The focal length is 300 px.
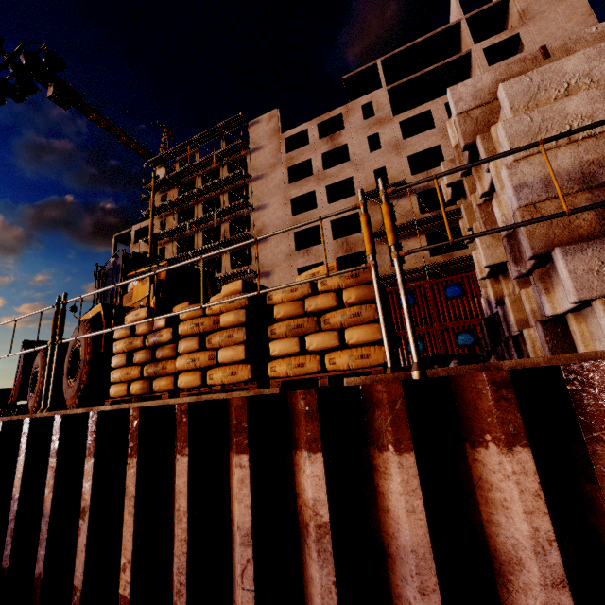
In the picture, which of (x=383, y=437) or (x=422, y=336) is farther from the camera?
(x=422, y=336)

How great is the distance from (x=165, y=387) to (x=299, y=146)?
125 ft

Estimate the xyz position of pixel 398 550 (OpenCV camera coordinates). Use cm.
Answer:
(48, 125, 153)

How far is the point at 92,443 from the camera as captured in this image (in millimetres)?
2506

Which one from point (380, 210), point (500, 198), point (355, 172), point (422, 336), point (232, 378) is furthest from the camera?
point (355, 172)

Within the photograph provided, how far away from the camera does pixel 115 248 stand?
44.0 meters

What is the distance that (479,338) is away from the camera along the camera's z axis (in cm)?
1531

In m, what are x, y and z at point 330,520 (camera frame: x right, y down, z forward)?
(0.15, 1.18, 1.63)

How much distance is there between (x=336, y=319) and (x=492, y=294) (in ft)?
7.15

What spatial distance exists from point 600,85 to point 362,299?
7.59 feet

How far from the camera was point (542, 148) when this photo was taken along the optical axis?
6.15 feet

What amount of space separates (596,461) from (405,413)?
0.82m

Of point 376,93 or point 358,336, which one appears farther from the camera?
point 376,93

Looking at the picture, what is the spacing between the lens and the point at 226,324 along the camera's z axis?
342 cm

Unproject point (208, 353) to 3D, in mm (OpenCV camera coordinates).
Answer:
(-1074, 577, 3453)

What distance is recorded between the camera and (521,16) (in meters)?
26.4

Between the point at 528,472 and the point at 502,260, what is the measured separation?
2.58 m

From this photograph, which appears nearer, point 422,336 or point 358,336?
point 358,336

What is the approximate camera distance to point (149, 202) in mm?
59812

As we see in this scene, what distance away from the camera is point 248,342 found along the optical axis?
10.9ft

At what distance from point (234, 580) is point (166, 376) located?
248 cm

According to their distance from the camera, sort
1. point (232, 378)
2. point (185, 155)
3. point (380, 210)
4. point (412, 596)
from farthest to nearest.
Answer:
point (185, 155)
point (380, 210)
point (232, 378)
point (412, 596)

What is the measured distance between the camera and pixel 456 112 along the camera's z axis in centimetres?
322
